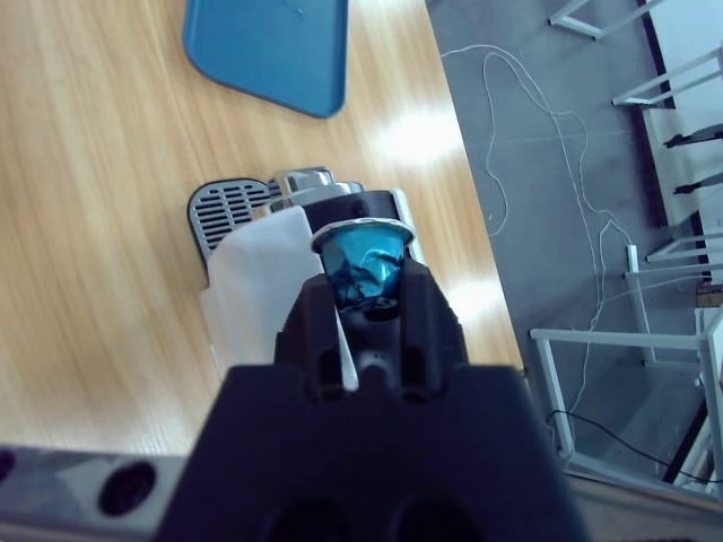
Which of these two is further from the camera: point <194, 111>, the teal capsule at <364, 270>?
Point <194, 111>

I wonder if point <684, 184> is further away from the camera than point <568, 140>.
Yes

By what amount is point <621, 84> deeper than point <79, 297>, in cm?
258.7 centimetres

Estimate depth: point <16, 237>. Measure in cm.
24.3 centimetres

